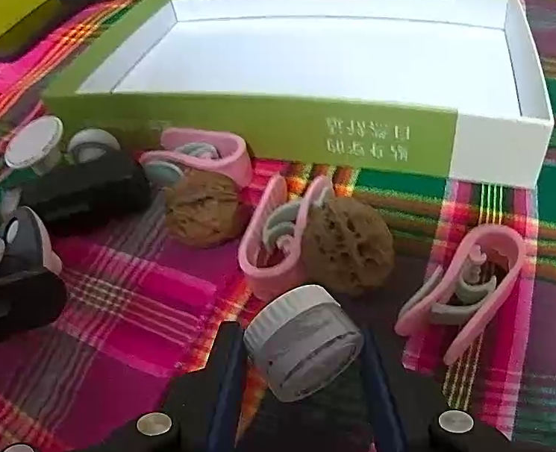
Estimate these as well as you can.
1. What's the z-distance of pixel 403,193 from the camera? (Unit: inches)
7.0 in
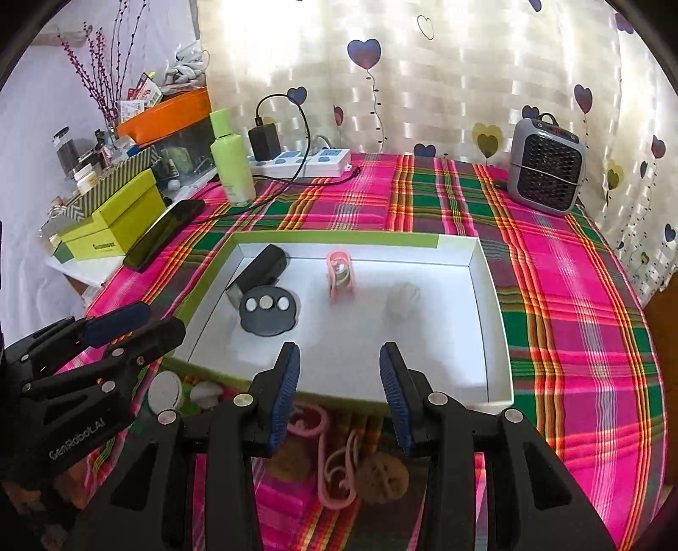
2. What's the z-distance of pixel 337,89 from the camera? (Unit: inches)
16.3 in
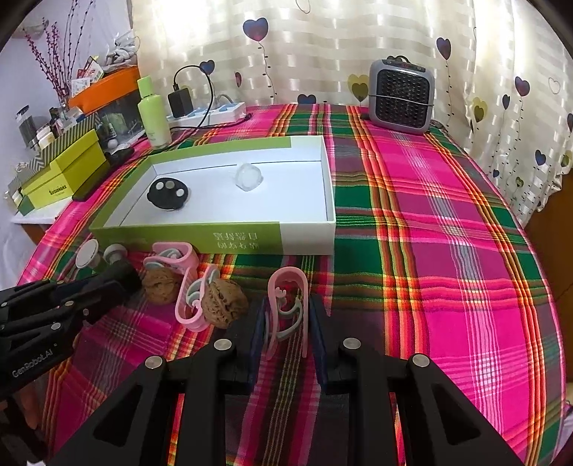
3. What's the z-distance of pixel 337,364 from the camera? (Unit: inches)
2.7 in
